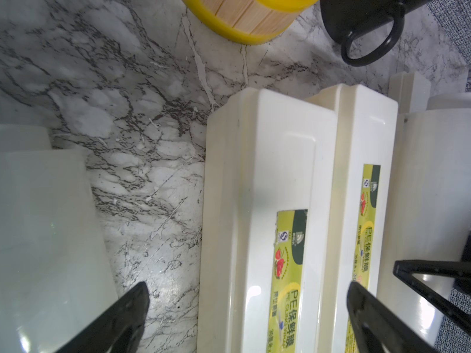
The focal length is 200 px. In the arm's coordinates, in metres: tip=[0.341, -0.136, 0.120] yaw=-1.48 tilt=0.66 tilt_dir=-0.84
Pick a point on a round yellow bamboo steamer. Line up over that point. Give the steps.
Round yellow bamboo steamer: at (245, 18)
Going straight down, the gripper lands at: (183, 226)
Gap right in the picture ≈ 0.048 m
Gap up in the picture ≈ 0.170 m
Picture right, in the arm's axes = (cos(yaw), sin(yaw)) = (cos(-1.48), sin(-1.48)) = (0.091, -0.996)
Picture up, in the arm's axes = (-sin(yaw), cos(yaw)) = (0.996, 0.091)
Move = gap right × picture right + gap up × picture up = 0.048 × (0.091, -0.996) + 0.170 × (0.996, 0.091) = (0.174, -0.032) m
Goal = tip + move = (0.341, -0.136) + (0.174, -0.032) = (0.515, -0.168) m
Length of the move = √(0.174² + (-0.032)²) = 0.177 m
Lined up already (within 0.02 m)? 0.177 ≥ 0.02, so no
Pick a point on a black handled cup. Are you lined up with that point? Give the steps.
Black handled cup: at (352, 12)
Going straight down, the gripper lands at: (183, 226)
Gap right in the picture ≈ 0.185 m
Gap up in the picture ≈ 0.215 m
Picture right, in the arm's axes = (cos(yaw), sin(yaw)) = (cos(-1.48), sin(-1.48)) = (0.091, -0.996)
Picture up, in the arm's axes = (-sin(yaw), cos(yaw)) = (0.996, 0.091)
Move = gap right × picture right + gap up × picture up = 0.185 × (0.091, -0.996) + 0.215 × (0.996, 0.091) = (0.231, -0.165) m
Goal = tip + move = (0.341, -0.136) + (0.231, -0.165) = (0.572, -0.301) m
Length of the move = √(0.231² + (-0.165)²) = 0.284 m
Lined up (within 0.02 m)? 0.284 ≥ 0.02, so no
